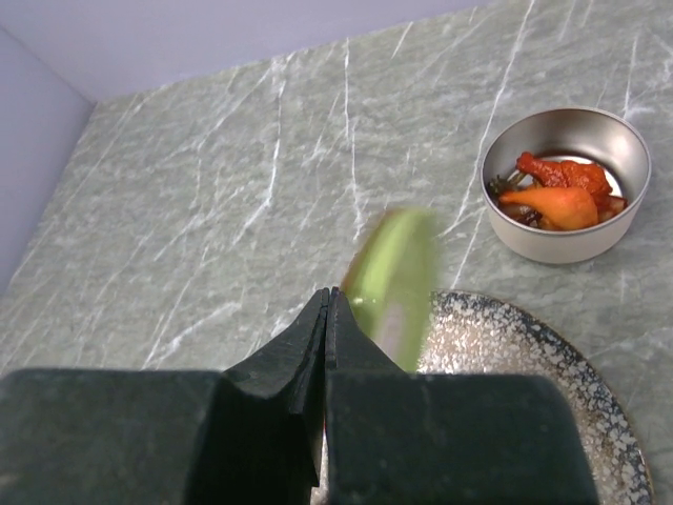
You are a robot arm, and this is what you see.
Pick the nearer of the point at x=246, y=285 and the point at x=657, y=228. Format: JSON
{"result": "point at x=657, y=228"}
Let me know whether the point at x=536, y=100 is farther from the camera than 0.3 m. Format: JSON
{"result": true}
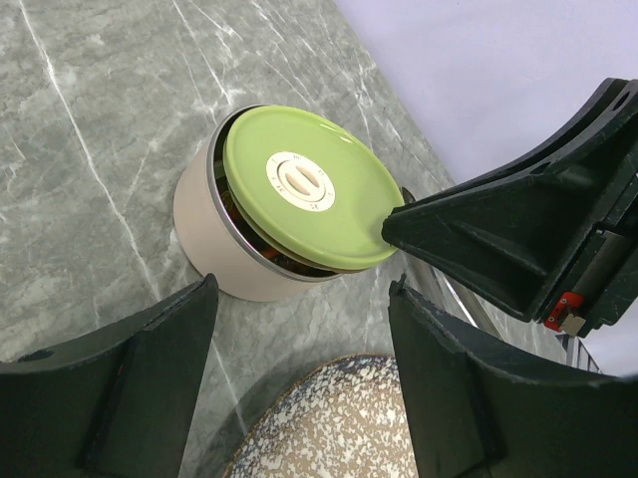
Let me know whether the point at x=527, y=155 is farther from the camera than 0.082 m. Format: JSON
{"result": true}
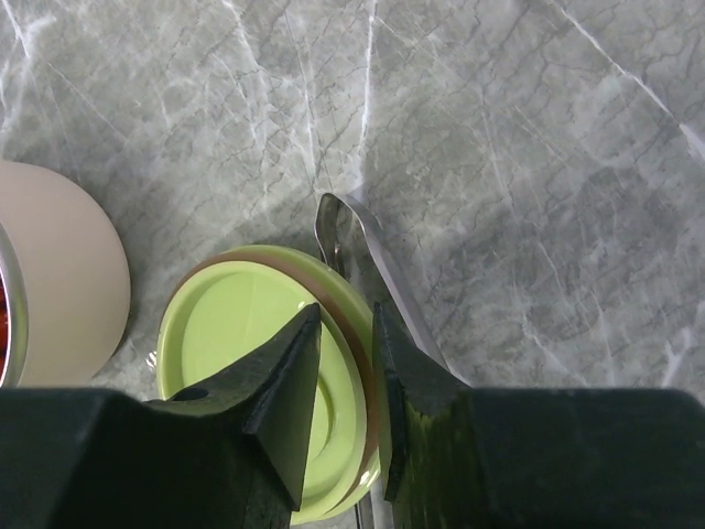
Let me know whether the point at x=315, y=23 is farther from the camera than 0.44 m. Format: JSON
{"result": false}
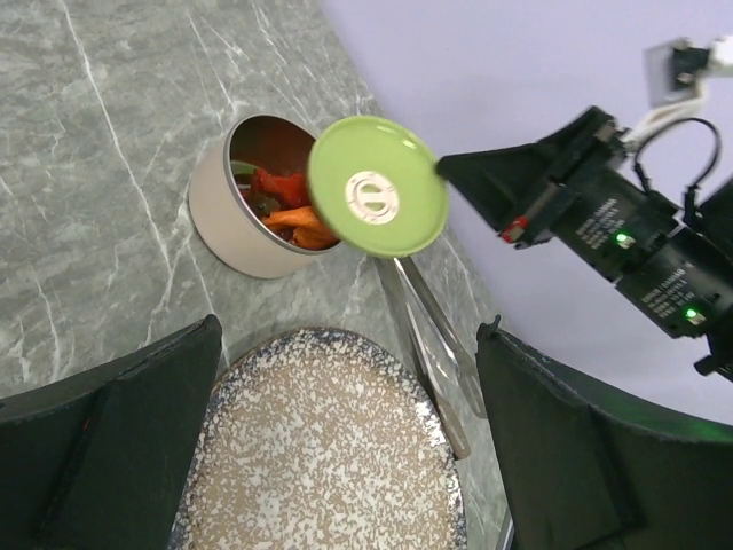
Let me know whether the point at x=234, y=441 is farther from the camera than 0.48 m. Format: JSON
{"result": false}
